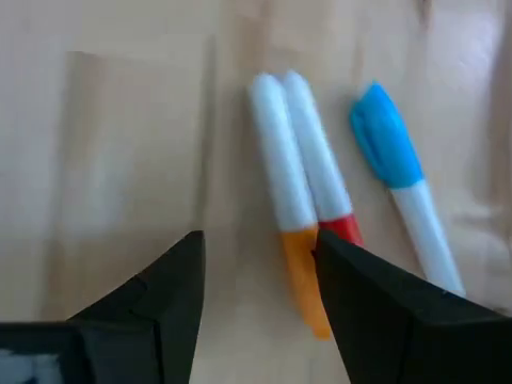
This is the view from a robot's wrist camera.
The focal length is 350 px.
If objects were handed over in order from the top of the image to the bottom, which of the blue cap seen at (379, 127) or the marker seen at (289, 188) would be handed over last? the marker
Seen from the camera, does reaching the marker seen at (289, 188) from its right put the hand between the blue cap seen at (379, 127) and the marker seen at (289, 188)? yes
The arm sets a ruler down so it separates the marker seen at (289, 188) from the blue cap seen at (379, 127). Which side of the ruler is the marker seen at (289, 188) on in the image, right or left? left
